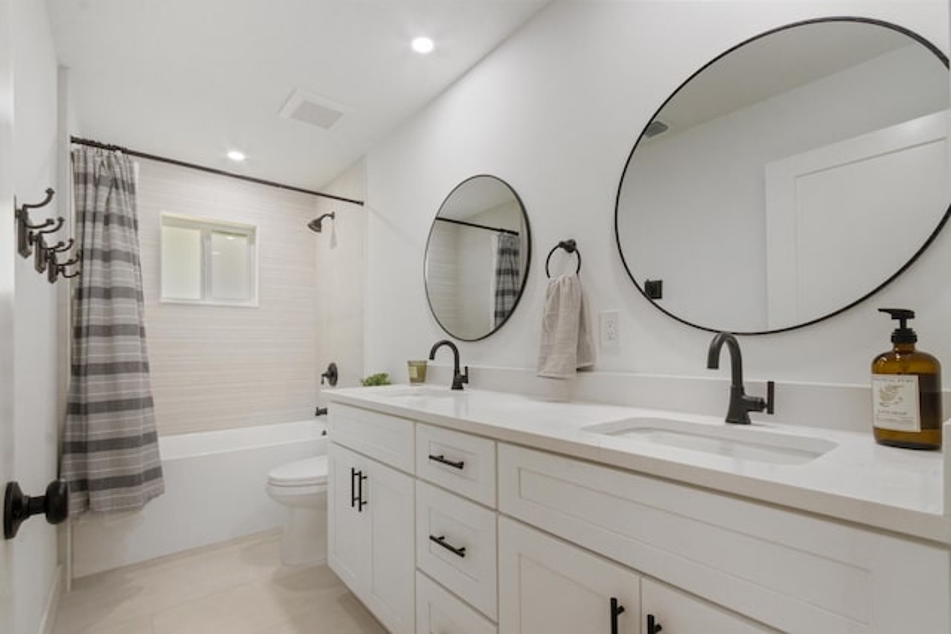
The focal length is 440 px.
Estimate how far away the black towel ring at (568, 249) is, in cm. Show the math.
Endpoints: (574, 239), (547, 278)
Real size ≈ 17.6 cm
Size in pixels = √((574 - 547)² + (278 - 239)²) = 47 px
Distance = focal length × real size / size in pixels = 440 × 17.6 / 47 = 164.8 cm
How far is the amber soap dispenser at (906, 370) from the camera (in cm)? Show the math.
Endpoints: (904, 308), (908, 448)
Real size ≈ 27.5 cm
Size in pixels = √((908 - 904)² + (448 - 308)²) = 140 px
Distance = focal length × real size / size in pixels = 440 × 27.5 / 140 = 86.4 cm
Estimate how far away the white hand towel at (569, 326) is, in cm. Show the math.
Endpoints: (574, 273), (563, 379)
Real size ≈ 38.0 cm
Size in pixels = √((574 - 563)² + (379 - 273)²) = 107 px
Distance = focal length × real size / size in pixels = 440 × 38.0 / 107 = 156.3 cm
